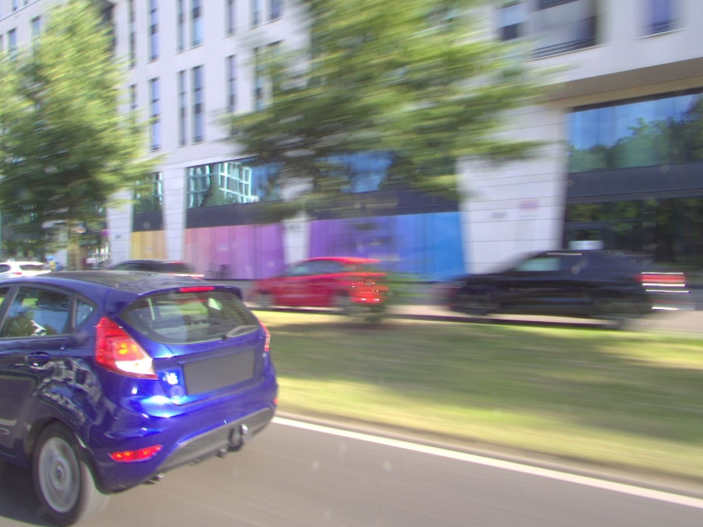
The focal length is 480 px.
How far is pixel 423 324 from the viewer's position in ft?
31.6

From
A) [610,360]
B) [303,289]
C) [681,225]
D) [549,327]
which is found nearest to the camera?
[610,360]

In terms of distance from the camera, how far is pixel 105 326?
3.00m

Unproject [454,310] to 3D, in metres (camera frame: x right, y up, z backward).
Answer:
(2.22, -0.99, -10.54)

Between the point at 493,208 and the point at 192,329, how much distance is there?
19.8m

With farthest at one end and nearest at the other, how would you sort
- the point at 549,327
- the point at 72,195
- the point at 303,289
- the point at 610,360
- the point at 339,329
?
the point at 72,195 → the point at 303,289 → the point at 549,327 → the point at 339,329 → the point at 610,360

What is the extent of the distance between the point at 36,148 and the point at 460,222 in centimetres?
1638

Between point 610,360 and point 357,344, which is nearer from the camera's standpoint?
point 610,360

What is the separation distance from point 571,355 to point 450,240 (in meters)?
15.1

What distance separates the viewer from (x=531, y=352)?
23.8 feet

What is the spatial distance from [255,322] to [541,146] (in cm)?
703

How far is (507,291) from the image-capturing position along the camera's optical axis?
998cm

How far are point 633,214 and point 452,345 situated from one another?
1448 cm

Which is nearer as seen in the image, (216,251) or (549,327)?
(549,327)

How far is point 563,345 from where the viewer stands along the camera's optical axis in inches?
301

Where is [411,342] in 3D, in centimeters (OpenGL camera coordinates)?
(99, -127, -802)

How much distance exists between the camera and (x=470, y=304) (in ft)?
33.9

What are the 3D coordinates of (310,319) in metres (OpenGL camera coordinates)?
(-0.92, -1.19, -10.44)

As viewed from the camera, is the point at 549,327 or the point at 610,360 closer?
the point at 610,360

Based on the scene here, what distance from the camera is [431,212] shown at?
22.4m

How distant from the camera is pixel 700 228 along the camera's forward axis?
17830 millimetres

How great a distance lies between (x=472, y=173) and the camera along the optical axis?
69.9ft

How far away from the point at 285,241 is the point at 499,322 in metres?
17.0
